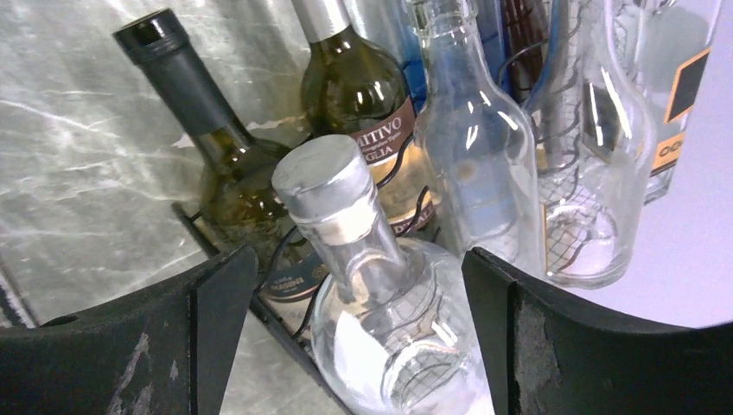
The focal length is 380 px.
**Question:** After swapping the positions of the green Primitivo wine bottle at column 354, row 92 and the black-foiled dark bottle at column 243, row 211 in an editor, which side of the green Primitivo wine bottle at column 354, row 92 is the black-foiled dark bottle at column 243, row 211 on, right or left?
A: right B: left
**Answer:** A

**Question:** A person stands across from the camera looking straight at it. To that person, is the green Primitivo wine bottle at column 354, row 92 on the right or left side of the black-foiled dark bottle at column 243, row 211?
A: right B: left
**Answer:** B

